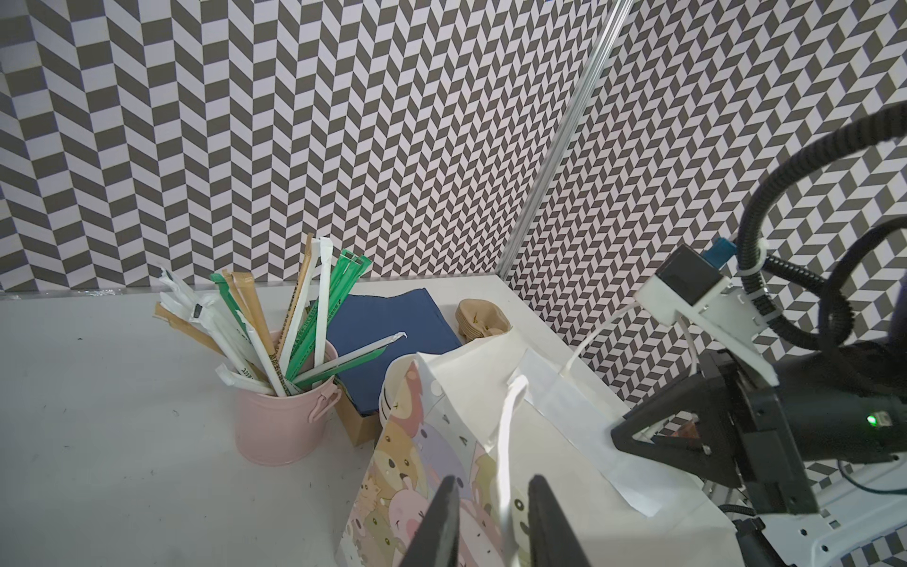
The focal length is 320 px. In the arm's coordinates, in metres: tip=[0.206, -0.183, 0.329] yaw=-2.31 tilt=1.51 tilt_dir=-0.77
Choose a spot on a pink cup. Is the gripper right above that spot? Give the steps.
Pink cup: pixel (278, 424)
Where the gripper would land: below the picture
Offset right in the picture ≈ -0.125 m
Offset up in the picture ≈ 0.166 m
Picture right, in the arm's axes = (cos(yaw), sin(yaw)) = (cos(-2.31), sin(-2.31)) = (-0.674, -0.739)
Picture up, in the arm's axes = (-sin(yaw), cos(yaw)) = (0.739, -0.674)
Move = offset right · picture right + offset up · picture up = -0.125 · (-0.674, -0.739) + 0.166 · (0.739, -0.674) = (0.207, -0.020) m
Target = tip + move = (0.206, -0.183) + (0.207, -0.020) = (0.413, -0.203) m
Length of the move = √(0.207² + (-0.020)²) = 0.208 m
Lined up (within 0.02 m)? 0.208 ≥ 0.02, so no
